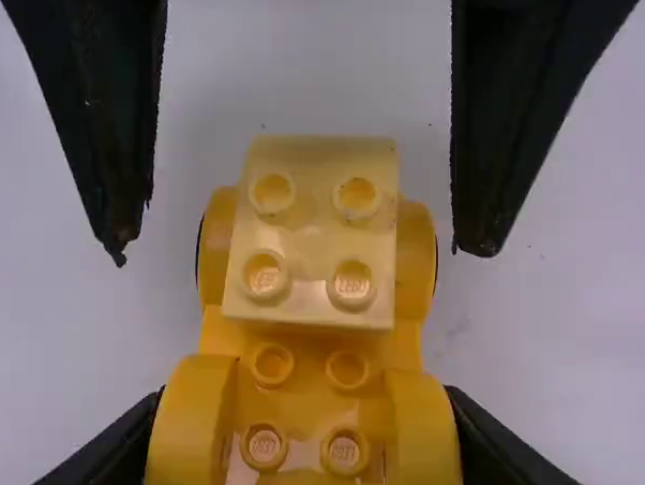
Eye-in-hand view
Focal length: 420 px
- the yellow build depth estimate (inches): 3.3
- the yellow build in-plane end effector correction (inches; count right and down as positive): (+0.0, -0.4)
